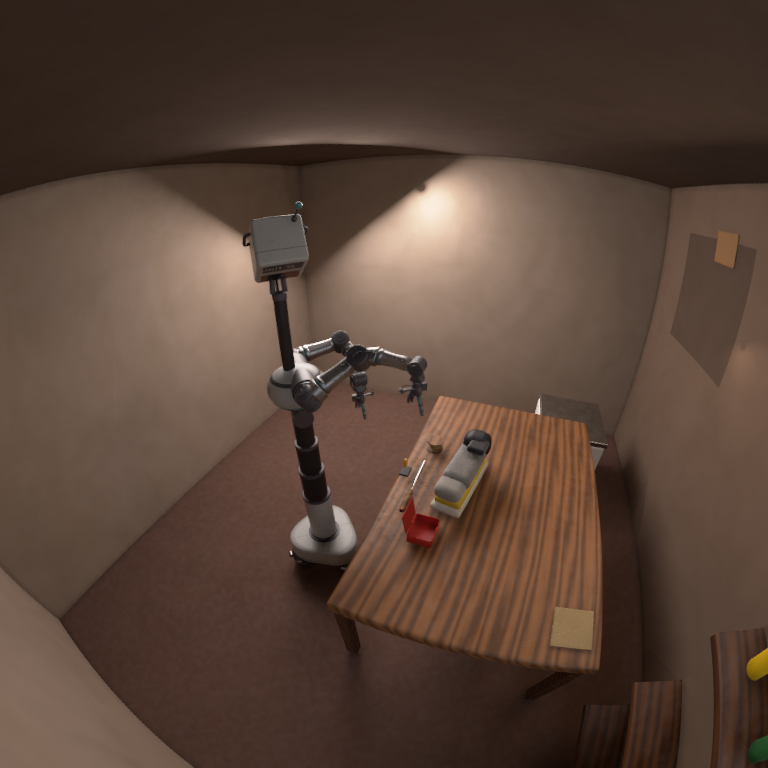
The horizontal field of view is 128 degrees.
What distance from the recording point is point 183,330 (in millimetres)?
2222

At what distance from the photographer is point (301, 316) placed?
3638 mm

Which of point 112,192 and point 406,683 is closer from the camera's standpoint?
point 406,683

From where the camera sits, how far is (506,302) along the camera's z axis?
287.4 centimetres

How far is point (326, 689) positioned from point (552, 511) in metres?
1.459

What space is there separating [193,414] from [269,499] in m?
0.907

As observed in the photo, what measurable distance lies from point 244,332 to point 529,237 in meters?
2.593

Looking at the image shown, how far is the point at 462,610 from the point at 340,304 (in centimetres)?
309.0

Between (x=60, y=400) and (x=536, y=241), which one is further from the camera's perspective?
(x=536, y=241)

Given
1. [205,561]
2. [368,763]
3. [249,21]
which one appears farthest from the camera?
[205,561]

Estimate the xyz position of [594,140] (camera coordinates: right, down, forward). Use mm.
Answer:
(1098, -1270, 1239)

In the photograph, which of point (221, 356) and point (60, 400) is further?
point (221, 356)

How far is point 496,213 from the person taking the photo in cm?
253.9

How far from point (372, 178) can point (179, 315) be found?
204.8cm

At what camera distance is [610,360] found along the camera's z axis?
2.697m

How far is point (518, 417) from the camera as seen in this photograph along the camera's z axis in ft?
6.864

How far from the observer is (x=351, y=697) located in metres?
1.218

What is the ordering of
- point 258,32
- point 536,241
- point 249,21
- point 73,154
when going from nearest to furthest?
point 249,21 → point 258,32 → point 73,154 → point 536,241

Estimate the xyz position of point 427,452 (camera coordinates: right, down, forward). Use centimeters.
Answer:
(23.6, 37.2, 183.2)

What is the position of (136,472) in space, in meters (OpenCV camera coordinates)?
(-1.768, 0.632, 1.961)

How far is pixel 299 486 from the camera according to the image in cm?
258.2

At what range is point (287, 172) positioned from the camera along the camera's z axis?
282.8 cm

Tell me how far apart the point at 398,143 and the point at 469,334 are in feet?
5.961
